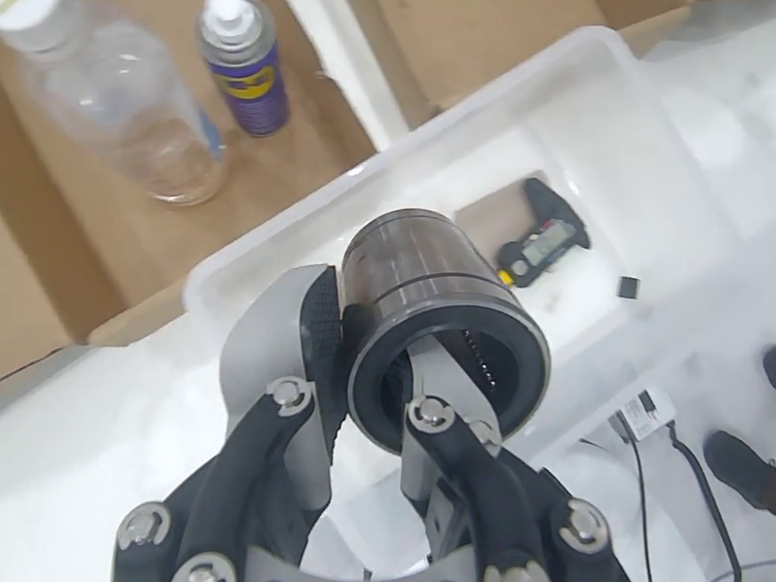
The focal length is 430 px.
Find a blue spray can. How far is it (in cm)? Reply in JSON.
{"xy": [245, 67], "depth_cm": 23.5}
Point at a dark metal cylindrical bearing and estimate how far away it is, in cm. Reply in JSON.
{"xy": [423, 284], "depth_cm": 11.8}
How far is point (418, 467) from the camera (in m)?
0.091
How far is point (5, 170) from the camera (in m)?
0.268
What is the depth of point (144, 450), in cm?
31.0
